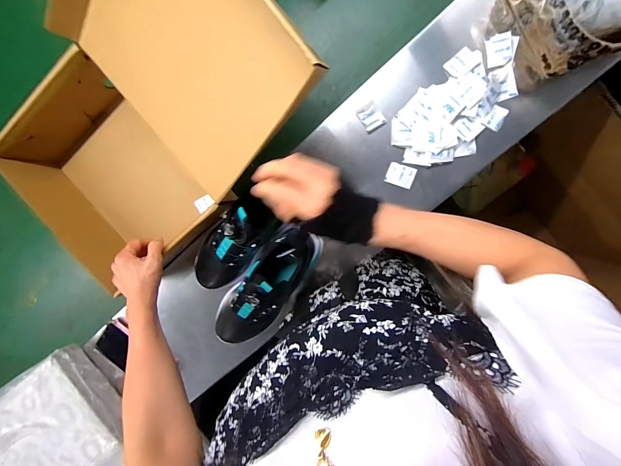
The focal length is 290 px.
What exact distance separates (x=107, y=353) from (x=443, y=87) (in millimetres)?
795

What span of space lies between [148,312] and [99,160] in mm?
354

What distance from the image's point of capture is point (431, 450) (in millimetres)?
163

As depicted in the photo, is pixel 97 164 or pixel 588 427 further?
pixel 97 164

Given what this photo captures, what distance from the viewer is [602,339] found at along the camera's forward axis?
0.189m

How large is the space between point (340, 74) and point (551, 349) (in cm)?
49.0

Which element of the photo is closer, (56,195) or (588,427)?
(588,427)

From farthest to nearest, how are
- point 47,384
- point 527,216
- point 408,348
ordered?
point 527,216 → point 47,384 → point 408,348

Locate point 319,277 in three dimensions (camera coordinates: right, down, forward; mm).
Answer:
(19, 90, 575)

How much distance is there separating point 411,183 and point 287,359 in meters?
0.358

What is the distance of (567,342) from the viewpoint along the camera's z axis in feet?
0.635

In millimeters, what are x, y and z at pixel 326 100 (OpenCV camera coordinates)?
(29, -238, 510)

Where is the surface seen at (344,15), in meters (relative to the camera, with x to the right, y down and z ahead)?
(0.060, -0.380, 0.498)

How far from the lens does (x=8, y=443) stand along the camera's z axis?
585 mm

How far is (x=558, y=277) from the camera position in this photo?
257mm

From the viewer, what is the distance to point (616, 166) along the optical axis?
2.142 feet

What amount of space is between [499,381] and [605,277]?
105.1cm

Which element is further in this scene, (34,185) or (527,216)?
(527,216)

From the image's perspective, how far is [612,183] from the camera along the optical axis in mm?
701

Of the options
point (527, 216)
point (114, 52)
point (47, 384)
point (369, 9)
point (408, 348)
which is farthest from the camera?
point (527, 216)

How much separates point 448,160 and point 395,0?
0.939ft

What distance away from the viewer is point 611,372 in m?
0.164

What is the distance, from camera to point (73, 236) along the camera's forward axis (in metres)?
0.628
